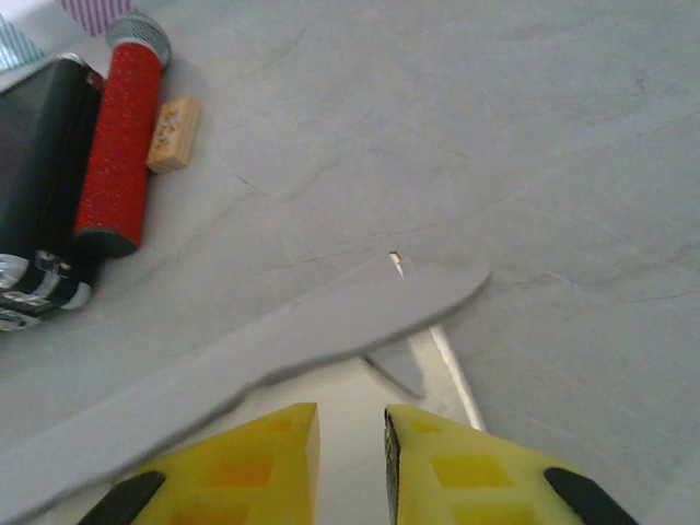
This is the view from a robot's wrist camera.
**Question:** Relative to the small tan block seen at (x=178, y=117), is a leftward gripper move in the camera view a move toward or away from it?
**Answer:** Toward

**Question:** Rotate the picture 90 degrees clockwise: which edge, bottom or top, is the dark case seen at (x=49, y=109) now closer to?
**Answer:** Top

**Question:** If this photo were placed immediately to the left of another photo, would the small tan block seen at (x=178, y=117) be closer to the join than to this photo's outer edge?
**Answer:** No

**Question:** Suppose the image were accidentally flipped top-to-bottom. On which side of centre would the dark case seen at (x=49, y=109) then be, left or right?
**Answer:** Left

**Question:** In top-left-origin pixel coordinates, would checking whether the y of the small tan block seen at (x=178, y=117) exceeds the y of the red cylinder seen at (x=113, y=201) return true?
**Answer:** No

